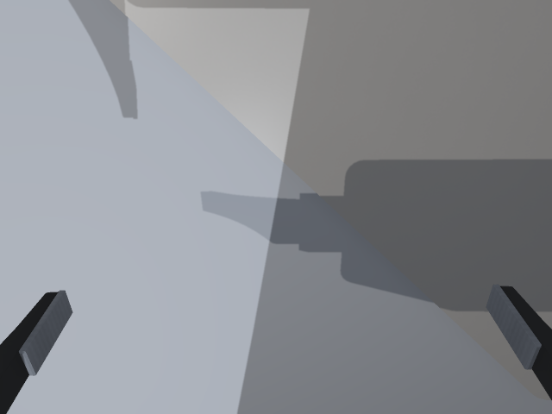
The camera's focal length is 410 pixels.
how far to strafe and how far to raise or lower to aim at the spot at pixel (529, 410)
Reply in plain English.
Shift 5.4 inches right and 5.3 inches down.
The distance from the gripper fingertips to the spot at pixel (493, 133) is what? Reply in plain English.
Estimated at 3.8 inches.
Which direction and how far sideways to align the fingertips with the spot at pixel (79, 14)? Reply in plain English.
2.5 inches left to line up with the spot at pixel (79, 14).
